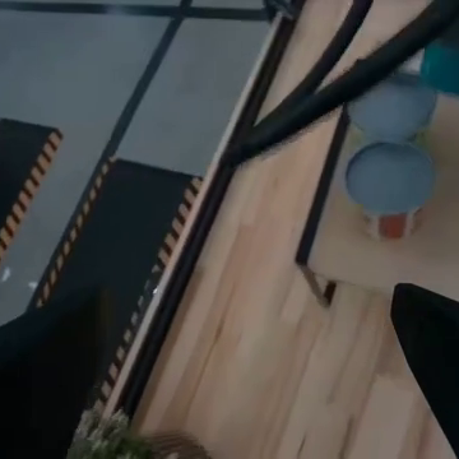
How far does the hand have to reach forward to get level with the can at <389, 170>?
8.3 in
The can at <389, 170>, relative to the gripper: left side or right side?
Right
